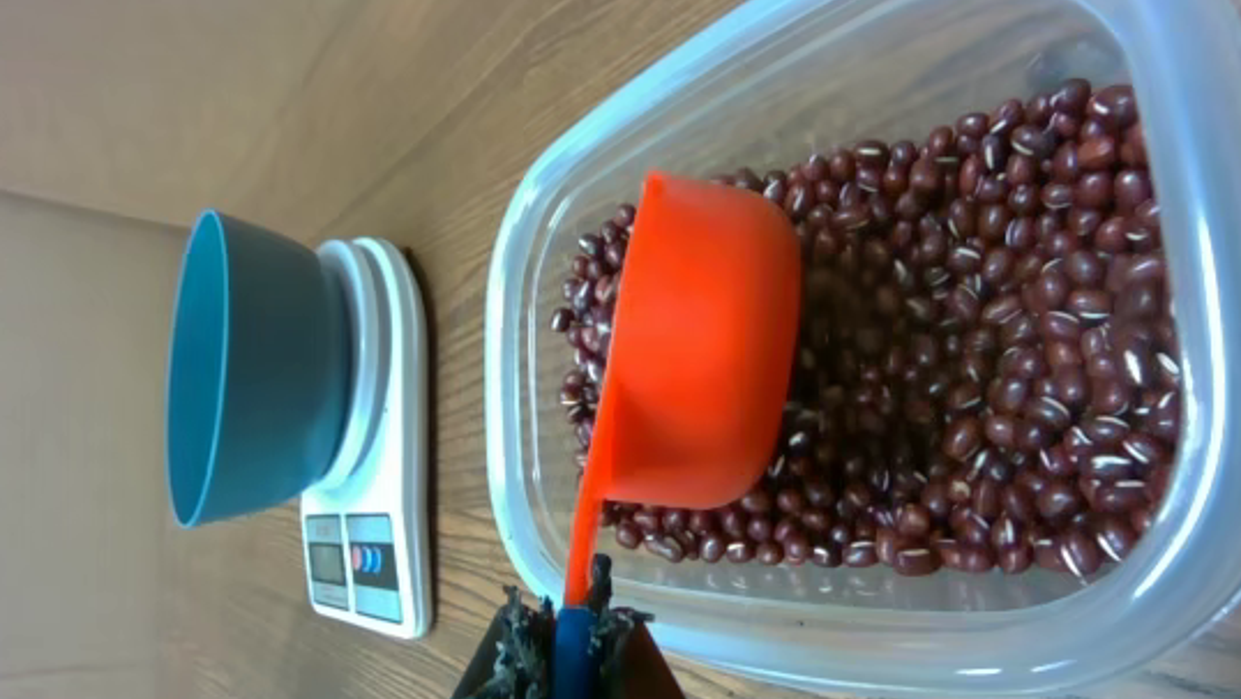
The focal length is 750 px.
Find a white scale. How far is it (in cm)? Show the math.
Location: (363, 508)
Opposite edges: (359, 238), (367, 628)
Span in the image = √((367 - 359)² + (628 - 238)²) = 390 px
Actual span ≈ 21.1 cm
Distance = focal length × actual span / span in the image = 750 × 21.1 / 390 = 40.6 cm
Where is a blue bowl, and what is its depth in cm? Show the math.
Location: (261, 335)
Opposite edges: (250, 510), (267, 232)
Span in the image = √((267 - 250)² + (510 - 232)²) = 279 px
Actual span ≈ 13.8 cm
Distance = focal length × actual span / span in the image = 750 × 13.8 / 279 = 37.1 cm
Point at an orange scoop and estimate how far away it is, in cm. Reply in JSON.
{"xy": [702, 342], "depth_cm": 12.0}
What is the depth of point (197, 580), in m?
0.843
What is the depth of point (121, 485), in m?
1.047
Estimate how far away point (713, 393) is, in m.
0.121
